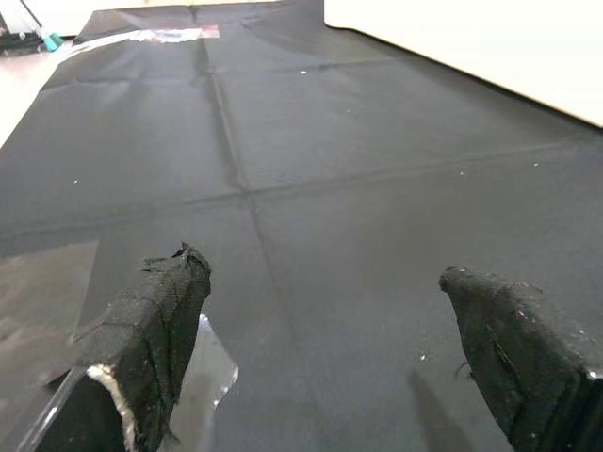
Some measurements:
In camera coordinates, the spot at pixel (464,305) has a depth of nine centimetres.
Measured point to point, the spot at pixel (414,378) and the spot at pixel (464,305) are seven centimetres apart.
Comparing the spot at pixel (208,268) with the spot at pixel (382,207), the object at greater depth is the spot at pixel (382,207).
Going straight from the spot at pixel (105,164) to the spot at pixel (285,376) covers twenty centimetres.
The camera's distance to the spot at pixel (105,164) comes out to twenty-seven centimetres.
